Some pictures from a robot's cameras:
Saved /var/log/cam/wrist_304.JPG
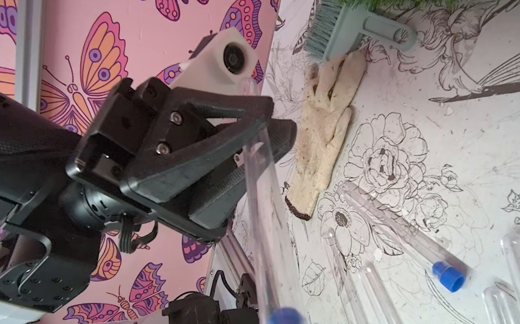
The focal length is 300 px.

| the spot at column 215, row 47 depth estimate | 0.226 metres |
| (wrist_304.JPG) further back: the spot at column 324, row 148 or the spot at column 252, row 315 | the spot at column 252, row 315 |
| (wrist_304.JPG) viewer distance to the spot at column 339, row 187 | 0.354 metres |
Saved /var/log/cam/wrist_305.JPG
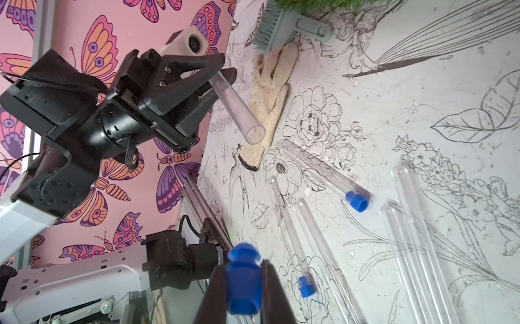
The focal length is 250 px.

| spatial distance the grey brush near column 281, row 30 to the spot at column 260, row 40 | 0.066 metres |
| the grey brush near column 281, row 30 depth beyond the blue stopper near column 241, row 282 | 0.317 metres |
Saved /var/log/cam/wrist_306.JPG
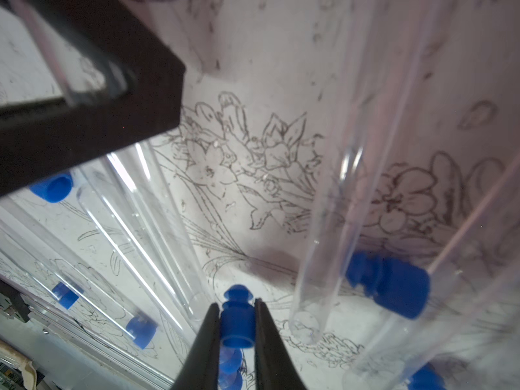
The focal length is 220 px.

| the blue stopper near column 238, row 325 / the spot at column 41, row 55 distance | 0.125 metres |
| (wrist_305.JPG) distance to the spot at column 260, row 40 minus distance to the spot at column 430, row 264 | 0.234 metres |
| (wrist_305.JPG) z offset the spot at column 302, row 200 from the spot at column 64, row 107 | 0.118 metres |
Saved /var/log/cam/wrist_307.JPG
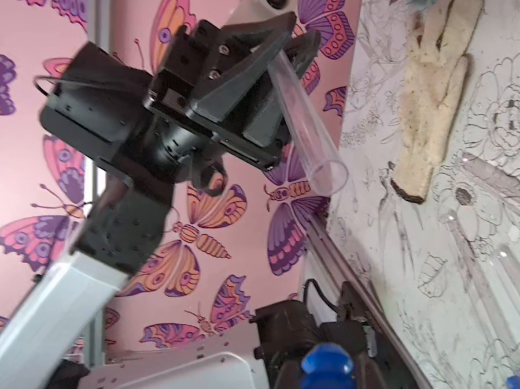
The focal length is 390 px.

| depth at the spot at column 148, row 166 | 0.352 metres |
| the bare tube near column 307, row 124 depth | 0.185 metres |
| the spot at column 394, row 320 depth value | 0.463 metres |
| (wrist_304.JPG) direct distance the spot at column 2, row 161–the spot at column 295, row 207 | 0.319 metres |
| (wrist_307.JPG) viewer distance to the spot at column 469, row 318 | 0.334 metres |
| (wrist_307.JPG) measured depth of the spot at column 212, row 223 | 0.776 metres |
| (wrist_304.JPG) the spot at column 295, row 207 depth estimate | 0.431 metres |
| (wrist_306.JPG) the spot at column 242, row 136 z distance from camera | 0.073 metres |
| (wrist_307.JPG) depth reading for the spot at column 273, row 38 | 0.220 metres |
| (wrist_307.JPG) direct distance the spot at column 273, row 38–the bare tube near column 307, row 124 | 0.064 metres |
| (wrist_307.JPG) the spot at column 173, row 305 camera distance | 0.820 metres |
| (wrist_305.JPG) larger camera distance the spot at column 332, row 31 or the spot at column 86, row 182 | the spot at column 332, row 31 |
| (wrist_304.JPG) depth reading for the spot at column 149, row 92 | 0.189 metres |
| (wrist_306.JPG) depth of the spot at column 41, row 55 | 0.077 metres |
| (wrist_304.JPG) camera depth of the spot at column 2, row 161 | 0.196 metres |
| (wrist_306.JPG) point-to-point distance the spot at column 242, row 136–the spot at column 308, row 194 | 0.029 metres |
